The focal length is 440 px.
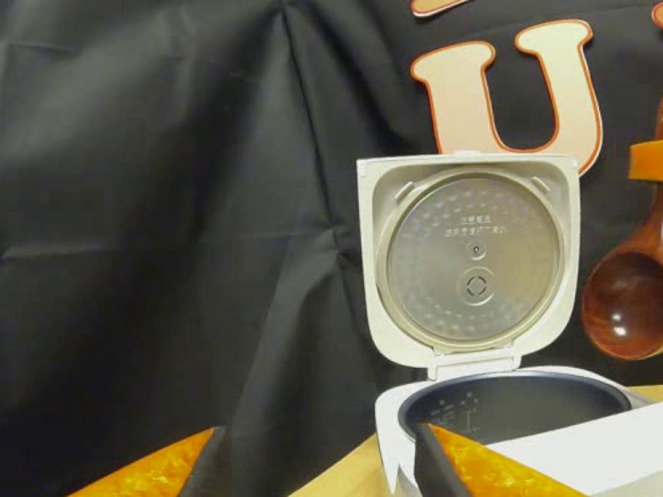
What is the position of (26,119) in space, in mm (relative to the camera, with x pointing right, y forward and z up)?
(-460, 499, 225)

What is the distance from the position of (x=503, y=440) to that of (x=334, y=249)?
1.838 ft

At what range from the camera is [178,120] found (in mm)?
711

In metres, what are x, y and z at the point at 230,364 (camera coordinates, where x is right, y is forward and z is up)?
(-0.179, 0.719, -0.235)

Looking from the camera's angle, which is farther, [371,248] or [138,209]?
[138,209]

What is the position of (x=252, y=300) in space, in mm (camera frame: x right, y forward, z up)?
(-146, 779, -110)

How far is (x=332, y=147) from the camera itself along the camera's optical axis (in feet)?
3.001

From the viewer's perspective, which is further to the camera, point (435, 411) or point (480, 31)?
point (480, 31)

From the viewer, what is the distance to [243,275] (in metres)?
0.776

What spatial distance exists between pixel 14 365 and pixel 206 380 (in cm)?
32.8

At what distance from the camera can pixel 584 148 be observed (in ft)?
1.785

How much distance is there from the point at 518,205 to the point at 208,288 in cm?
52.7

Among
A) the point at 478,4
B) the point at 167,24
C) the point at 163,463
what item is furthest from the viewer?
the point at 167,24

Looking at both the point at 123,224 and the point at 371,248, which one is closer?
the point at 371,248

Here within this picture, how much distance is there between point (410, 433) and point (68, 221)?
0.547m

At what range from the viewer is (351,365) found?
83.0 centimetres

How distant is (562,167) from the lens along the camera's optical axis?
39.4cm

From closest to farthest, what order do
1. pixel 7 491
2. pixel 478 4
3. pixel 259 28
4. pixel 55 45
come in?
pixel 7 491 → pixel 55 45 → pixel 478 4 → pixel 259 28

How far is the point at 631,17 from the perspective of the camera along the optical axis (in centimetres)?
44.5

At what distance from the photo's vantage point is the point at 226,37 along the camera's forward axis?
842 mm

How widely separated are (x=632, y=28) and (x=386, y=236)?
21.80 inches

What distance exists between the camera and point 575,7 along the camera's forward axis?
0.507 m

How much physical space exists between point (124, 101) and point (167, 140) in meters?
0.112
